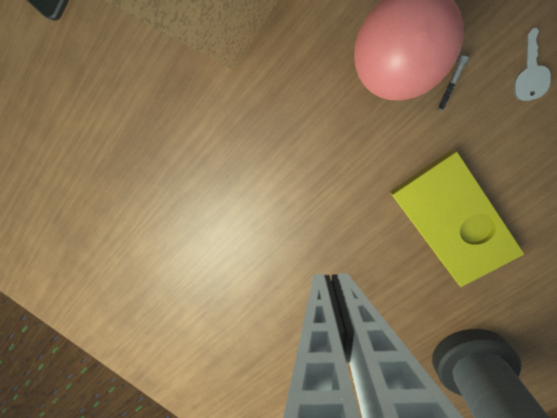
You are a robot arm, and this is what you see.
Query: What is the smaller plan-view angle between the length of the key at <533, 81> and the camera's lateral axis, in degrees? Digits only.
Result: 76
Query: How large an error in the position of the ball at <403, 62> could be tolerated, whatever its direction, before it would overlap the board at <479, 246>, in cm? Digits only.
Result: 7.0
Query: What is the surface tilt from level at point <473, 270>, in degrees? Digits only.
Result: 0
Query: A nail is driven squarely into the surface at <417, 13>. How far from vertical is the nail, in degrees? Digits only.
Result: 23
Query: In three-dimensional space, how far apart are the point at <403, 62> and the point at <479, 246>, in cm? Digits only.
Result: 20.7
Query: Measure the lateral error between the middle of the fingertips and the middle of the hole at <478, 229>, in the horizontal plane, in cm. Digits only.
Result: 16.4
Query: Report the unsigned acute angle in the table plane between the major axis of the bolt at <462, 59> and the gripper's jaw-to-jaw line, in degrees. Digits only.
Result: 73
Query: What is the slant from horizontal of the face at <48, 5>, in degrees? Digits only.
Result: 0
